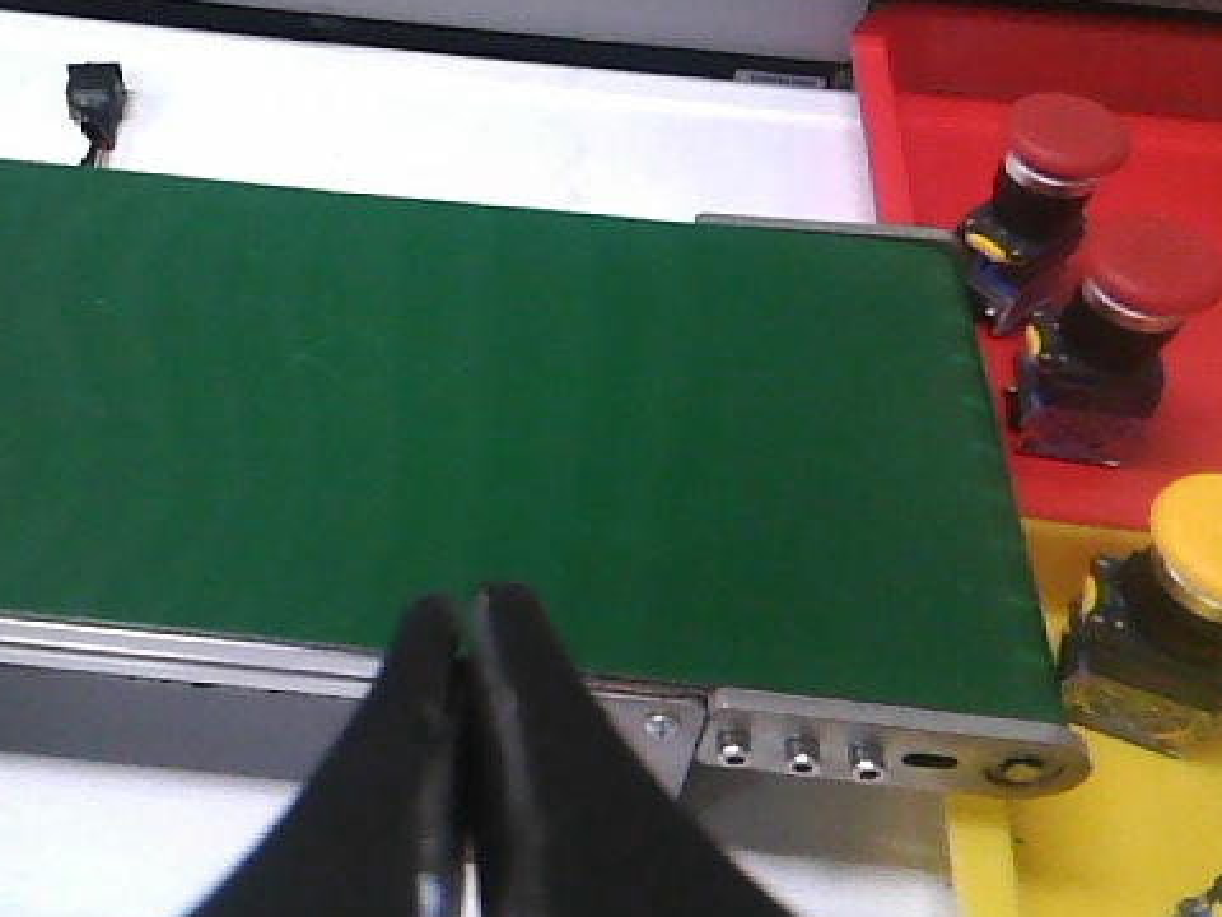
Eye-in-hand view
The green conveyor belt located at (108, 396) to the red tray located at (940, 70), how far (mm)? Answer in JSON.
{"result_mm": 367}
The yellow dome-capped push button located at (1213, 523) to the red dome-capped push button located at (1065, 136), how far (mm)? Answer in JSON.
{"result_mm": 143}
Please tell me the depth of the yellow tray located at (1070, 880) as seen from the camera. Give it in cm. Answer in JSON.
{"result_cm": 31.2}
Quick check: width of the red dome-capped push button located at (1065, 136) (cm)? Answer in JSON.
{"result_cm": 3.5}
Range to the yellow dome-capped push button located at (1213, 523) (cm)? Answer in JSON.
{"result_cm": 29.2}
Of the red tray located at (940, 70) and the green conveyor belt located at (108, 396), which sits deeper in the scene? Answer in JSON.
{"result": "red tray"}
